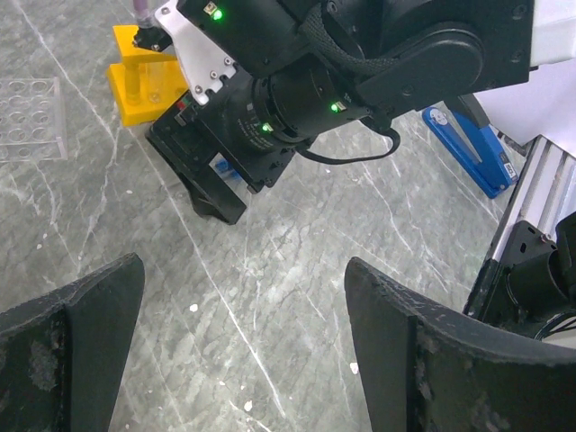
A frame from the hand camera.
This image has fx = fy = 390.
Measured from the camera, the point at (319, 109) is 0.24 m away.
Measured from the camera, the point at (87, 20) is 0.45 m away.
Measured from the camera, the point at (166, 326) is 0.33 m away.
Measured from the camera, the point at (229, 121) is 0.29 m away.
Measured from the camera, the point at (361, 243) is 0.43 m away.
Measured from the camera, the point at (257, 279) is 0.38 m away.
